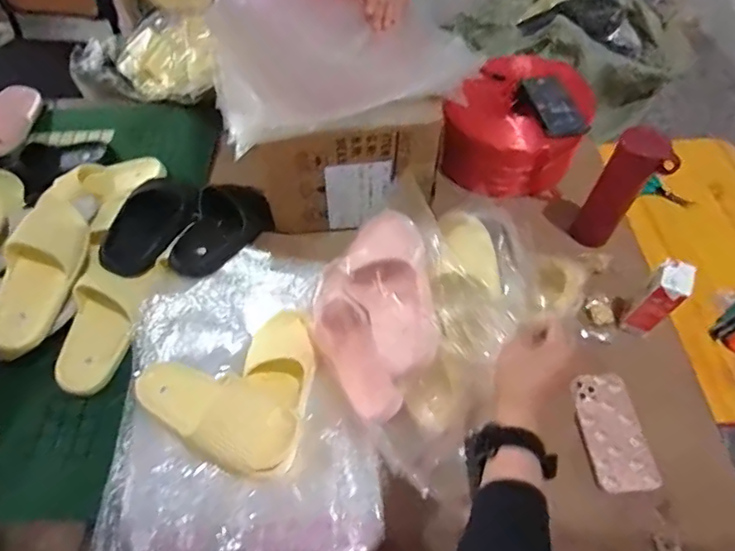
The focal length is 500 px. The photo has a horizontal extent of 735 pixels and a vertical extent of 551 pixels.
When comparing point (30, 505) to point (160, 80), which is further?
point (160, 80)

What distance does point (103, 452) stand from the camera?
69.4cm

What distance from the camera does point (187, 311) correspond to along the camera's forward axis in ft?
2.456

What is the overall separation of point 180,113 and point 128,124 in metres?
0.121

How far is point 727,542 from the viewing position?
2.503 ft

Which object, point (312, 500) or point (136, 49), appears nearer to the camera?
point (312, 500)

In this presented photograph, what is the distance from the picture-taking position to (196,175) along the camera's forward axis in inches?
39.58

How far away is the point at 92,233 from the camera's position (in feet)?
2.640

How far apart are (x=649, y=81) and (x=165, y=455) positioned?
3.832 feet

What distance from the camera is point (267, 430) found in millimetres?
628

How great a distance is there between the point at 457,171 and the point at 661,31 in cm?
66.3

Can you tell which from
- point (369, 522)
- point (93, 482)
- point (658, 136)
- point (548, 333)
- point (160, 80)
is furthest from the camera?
point (160, 80)

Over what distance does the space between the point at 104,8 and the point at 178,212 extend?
1197 millimetres

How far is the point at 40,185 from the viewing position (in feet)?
2.998

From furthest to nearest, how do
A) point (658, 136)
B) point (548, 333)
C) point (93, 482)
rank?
point (658, 136)
point (93, 482)
point (548, 333)

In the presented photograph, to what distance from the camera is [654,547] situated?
2.091 feet

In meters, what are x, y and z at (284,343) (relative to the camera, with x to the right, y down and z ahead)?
(-0.120, 0.098, 0.714)

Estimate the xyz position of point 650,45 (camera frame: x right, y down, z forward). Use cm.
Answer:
(63.6, -52.1, 119.5)

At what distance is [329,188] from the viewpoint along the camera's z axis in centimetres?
82.4

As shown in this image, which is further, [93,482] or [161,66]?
[161,66]

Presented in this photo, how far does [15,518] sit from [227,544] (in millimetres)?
321

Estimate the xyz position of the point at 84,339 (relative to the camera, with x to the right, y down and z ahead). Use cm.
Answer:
(-43.8, 9.9, 74.6)

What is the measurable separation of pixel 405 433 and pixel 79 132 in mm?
911
